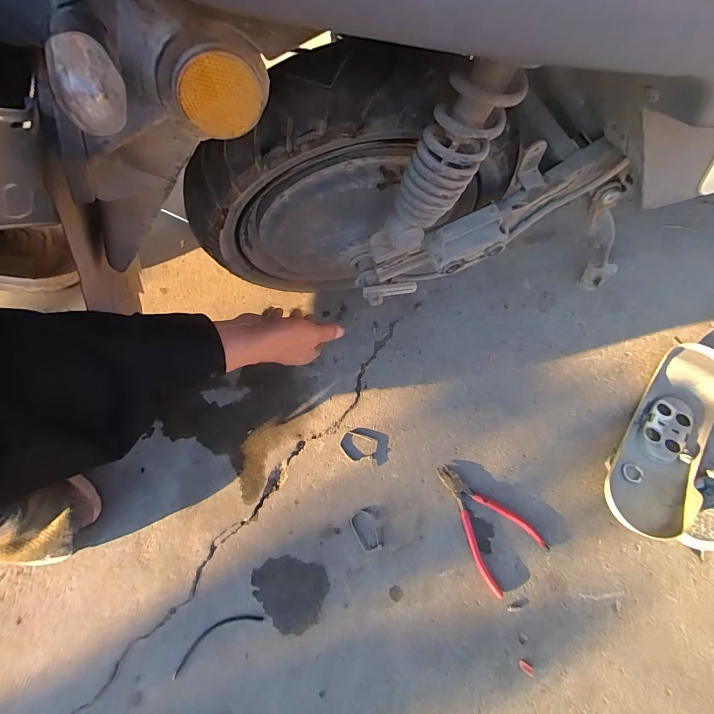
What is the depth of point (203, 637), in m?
0.428
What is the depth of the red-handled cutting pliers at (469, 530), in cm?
45.8
